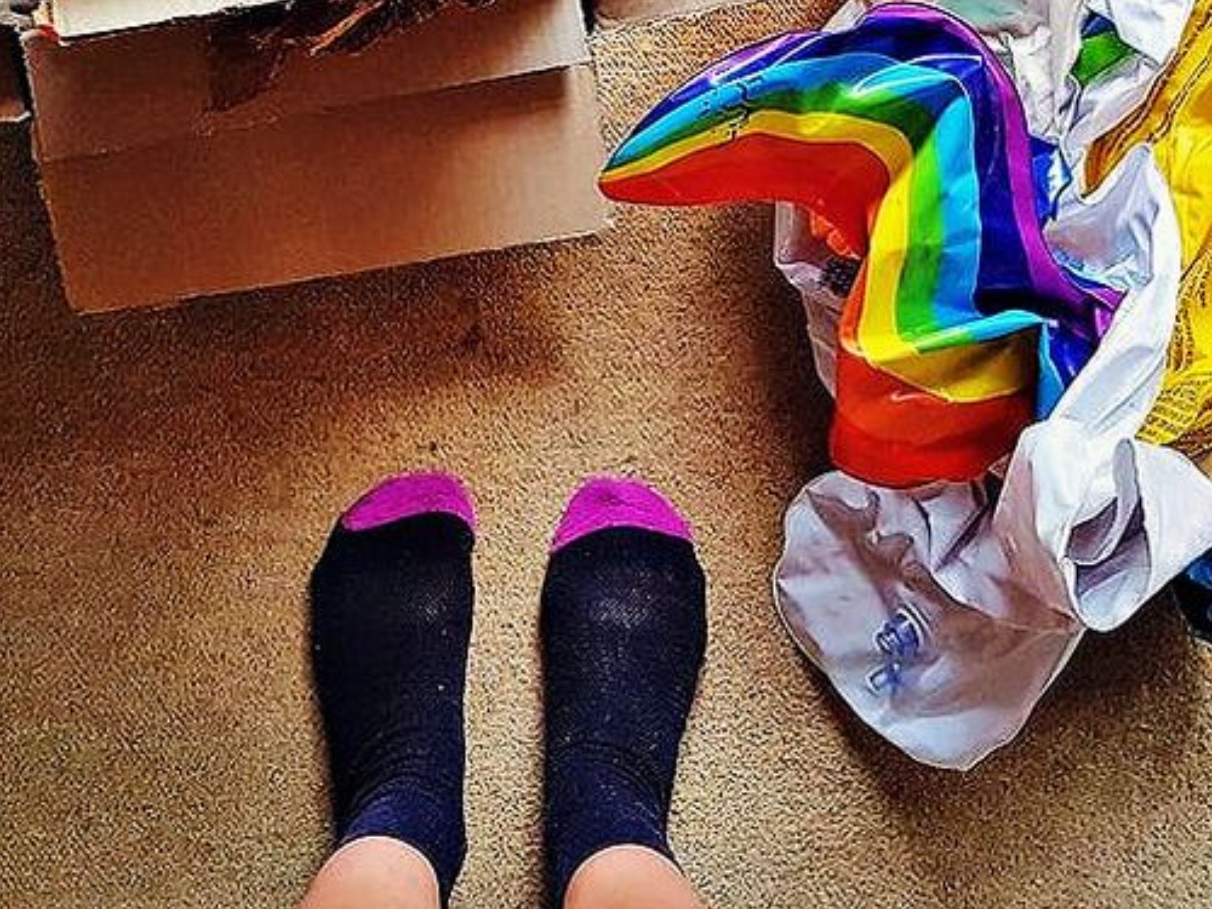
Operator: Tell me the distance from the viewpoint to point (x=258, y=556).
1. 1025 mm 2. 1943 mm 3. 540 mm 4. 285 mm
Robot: 2
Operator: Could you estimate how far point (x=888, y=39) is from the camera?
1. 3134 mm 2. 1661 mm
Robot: 2
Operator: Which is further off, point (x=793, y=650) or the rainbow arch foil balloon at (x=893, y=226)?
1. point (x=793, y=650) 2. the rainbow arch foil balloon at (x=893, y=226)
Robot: 1
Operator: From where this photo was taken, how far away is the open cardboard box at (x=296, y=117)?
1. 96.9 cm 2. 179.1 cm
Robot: 2
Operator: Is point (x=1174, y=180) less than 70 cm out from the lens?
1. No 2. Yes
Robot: 1
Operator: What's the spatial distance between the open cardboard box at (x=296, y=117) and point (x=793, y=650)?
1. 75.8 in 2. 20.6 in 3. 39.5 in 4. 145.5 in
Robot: 2
